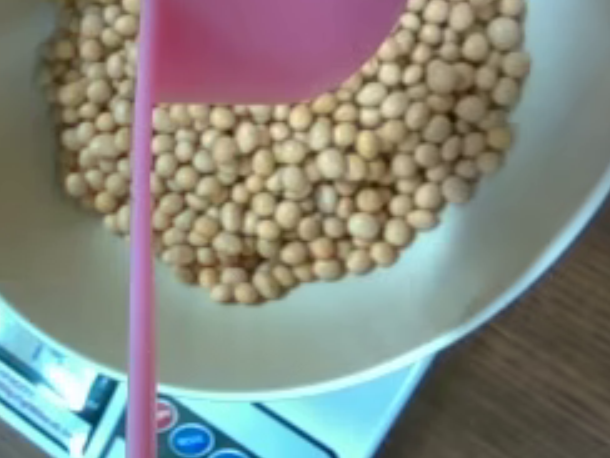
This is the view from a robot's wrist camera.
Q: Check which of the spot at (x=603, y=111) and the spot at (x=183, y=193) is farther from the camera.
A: The spot at (x=183, y=193)
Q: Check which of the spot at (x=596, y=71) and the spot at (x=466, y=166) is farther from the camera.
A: The spot at (x=466, y=166)
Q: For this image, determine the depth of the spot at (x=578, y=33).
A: 20 centimeters
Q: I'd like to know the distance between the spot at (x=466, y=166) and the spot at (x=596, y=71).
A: 4 centimeters
